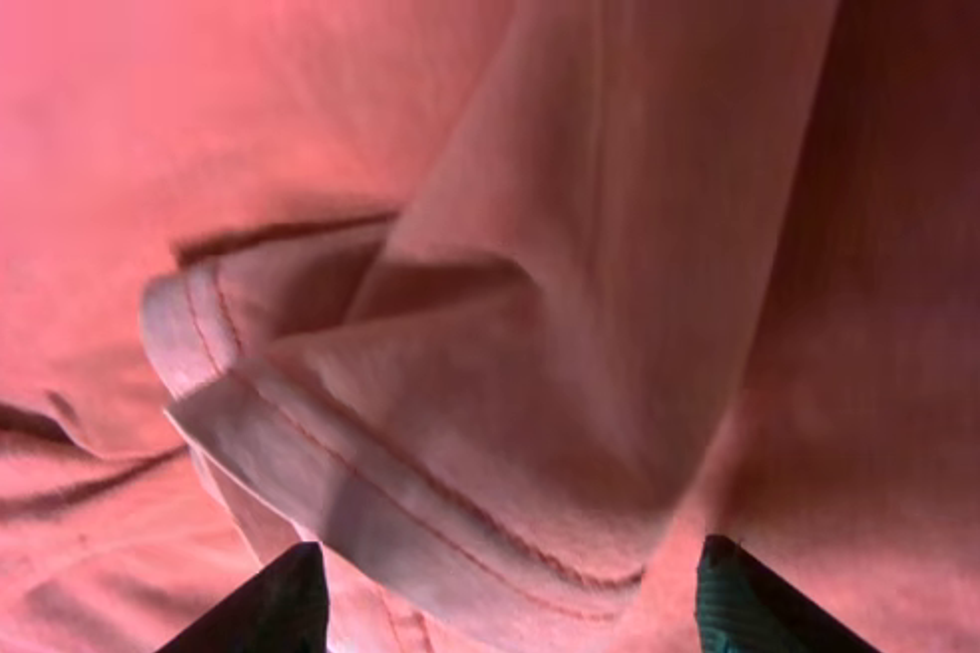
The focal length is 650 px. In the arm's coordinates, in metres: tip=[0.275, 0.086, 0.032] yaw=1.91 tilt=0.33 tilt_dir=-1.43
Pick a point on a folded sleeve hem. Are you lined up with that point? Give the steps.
Folded sleeve hem: pixel (415, 496)
Going straight down, the gripper lands at: (507, 591)
Gap right in the image ≈ -0.016 m
Gap up in the image ≈ 0.011 m
Image right, in the arm's axes = (cos(yaw), sin(yaw)) = (cos(1.91), sin(1.91)) = (-0.333, 0.943)
Image up, in the arm's axes = (-sin(yaw), cos(yaw)) = (-0.943, -0.333)
Move = gap right * image right + gap up * image up = -0.016 * (-0.333, 0.943) + 0.011 * (-0.943, -0.333) = (-0.005, -0.019) m
New position = tip + move = (0.275, 0.086) + (-0.005, -0.019) = (0.270, 0.067) m
Distance to move = sqrt((-0.005)^2 + (-0.019)^2) = 0.01965 m
Lined up (within 0.02 m)? 0.01965 < 0.02, so yes
